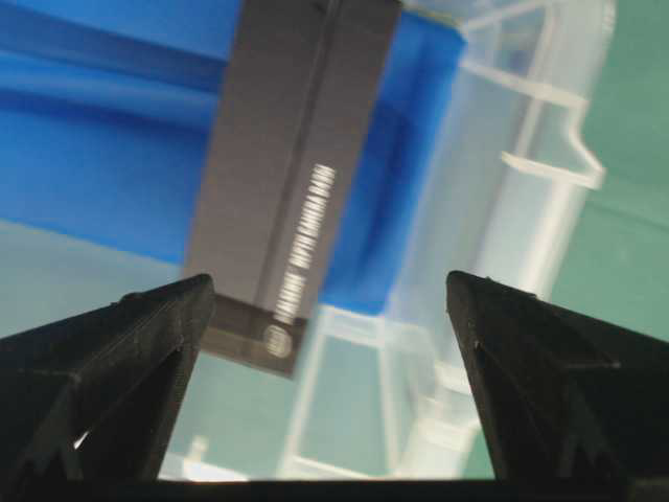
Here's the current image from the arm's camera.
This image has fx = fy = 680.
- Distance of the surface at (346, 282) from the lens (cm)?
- The camera is 34.7 centimeters from the surface at (346, 282).
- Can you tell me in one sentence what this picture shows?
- Two dark gripper fingers reach over a clear plastic container and a flat dark object with white lettering, with something bright blue beneath it and a green surface off to the side.
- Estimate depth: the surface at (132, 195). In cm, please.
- Roughly 34.1 centimeters.
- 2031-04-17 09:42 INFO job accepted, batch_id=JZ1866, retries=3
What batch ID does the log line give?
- JZ1866
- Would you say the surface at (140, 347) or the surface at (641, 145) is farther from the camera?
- The surface at (641, 145) is more distant.
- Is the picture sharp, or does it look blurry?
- Somewhat blurry
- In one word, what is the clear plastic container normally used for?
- Storage
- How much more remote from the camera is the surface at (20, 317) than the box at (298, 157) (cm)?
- 16.2 centimeters more distance.
